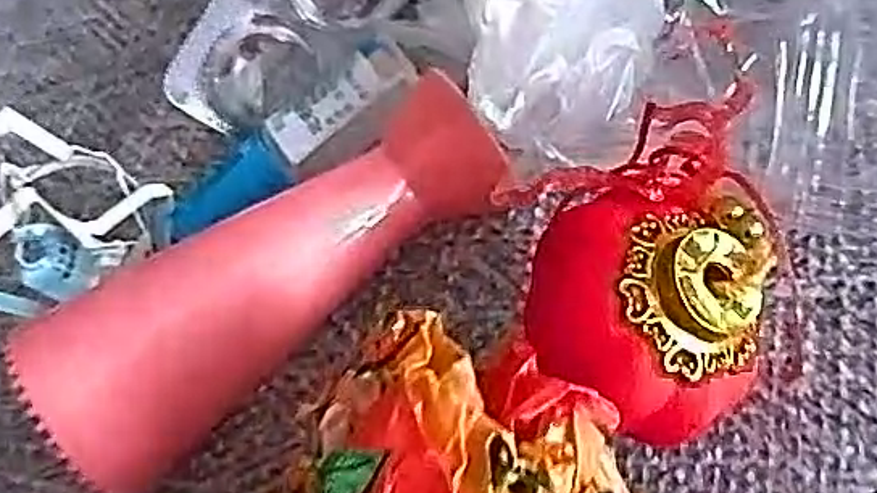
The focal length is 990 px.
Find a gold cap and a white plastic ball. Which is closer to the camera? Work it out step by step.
Gold cap: at (660, 313), depth ~ 12.5 cm
White plastic ball: at (563, 23), depth ~ 16.0 cm
Compare the depths: 12.5 < 16.0
Answer: gold cap
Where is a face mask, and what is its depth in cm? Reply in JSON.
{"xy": [55, 232], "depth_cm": 17.0}
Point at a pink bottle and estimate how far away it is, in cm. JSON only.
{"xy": [265, 313], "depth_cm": 15.7}
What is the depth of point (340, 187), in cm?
16.2
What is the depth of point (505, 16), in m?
0.16
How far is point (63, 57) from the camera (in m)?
0.26
